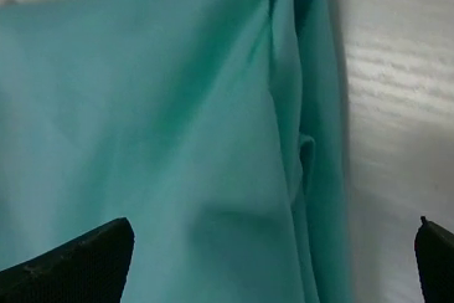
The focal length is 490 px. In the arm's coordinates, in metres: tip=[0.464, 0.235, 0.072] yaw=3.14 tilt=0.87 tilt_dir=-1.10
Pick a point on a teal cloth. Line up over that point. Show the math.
Teal cloth: at (169, 99)
Spot straight below the gripper: (327, 206)
Offset right in the picture ≈ -0.049 m
Offset up in the picture ≈ 0.040 m
Picture right, in the arm's axes = (cos(yaw), sin(yaw)) = (cos(3.14), sin(3.14)) = (-1.000, 0.002)
Picture up, in the arm's axes = (-sin(yaw), cos(yaw)) = (-0.002, -1.000)
Move = offset right × picture right + offset up × picture up = -0.049 × (-1.000, 0.002) + 0.040 × (-0.002, -1.000) = (0.049, -0.040) m
Target = tip + move = (0.464, 0.235) + (0.049, -0.040) = (0.513, 0.195) m
Distance to move = √(0.049² + (-0.040)²) = 0.063 m
Lined up before moving (within 0.02 m)? 0.063 ≥ 0.02, so no
